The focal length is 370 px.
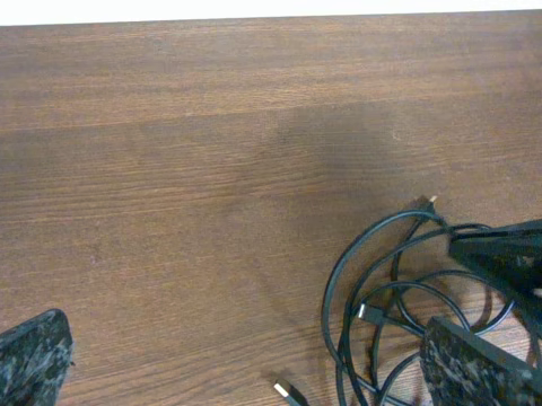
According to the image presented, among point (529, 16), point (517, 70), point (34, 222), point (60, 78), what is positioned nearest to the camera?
point (34, 222)

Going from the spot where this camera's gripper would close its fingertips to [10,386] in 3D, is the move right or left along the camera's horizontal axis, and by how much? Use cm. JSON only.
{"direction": "left", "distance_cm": 4.5}

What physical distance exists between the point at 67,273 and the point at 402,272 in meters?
0.31

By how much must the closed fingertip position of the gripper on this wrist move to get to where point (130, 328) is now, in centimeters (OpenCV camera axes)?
(-11.4, 7.3, 20.9)

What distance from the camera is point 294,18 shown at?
484 mm

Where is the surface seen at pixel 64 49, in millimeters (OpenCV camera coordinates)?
(-236, -177, 406)

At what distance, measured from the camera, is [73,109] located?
0.38 m

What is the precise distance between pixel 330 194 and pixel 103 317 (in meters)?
0.24

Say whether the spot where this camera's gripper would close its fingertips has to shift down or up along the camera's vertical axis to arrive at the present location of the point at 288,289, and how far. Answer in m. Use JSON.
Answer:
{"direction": "down", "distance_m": 0.046}

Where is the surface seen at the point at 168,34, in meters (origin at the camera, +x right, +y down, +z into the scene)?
(-0.125, -0.206, 0.439)

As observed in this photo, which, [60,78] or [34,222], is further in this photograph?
[60,78]

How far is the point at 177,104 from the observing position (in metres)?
0.40

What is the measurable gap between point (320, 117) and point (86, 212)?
269 mm

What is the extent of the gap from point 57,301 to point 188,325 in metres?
0.11

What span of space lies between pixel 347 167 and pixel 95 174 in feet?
0.86

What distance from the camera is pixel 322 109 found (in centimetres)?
43.1

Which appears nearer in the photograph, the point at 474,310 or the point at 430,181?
the point at 474,310

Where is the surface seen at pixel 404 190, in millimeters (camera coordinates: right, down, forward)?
(145, -14, 406)

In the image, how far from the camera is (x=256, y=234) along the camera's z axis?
357 mm

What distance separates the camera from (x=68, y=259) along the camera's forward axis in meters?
0.32

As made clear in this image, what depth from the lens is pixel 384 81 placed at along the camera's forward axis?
465 millimetres

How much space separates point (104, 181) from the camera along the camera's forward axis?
352 mm

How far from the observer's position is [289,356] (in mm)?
318

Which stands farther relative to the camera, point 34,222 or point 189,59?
point 189,59

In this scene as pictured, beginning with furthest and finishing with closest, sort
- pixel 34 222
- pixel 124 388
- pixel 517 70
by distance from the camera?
pixel 517 70, pixel 34 222, pixel 124 388

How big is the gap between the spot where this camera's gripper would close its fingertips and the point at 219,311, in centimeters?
23.9
